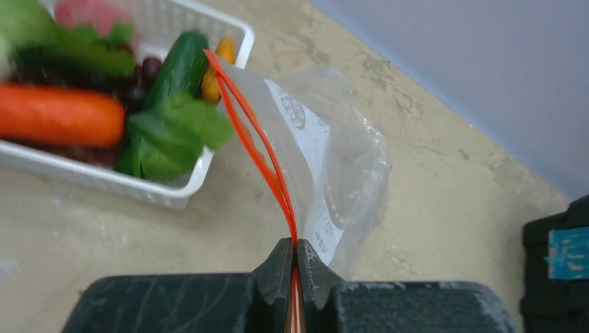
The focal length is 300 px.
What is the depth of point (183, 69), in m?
0.283
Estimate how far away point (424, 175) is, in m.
0.443
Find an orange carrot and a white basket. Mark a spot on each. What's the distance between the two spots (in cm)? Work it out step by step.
Orange carrot: pixel (50, 116), depth: about 22.5 cm
White basket: pixel (164, 17), depth: about 33.6 cm
Offset across the image: about 13.6 cm
Depth offset = 33.6 - 22.5 = 11.1 cm
Distance = sqrt(offset across the image^2 + depth offset^2) = sqrt(13.6^2 + 11.1^2) = 17.6 cm
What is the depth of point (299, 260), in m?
0.108
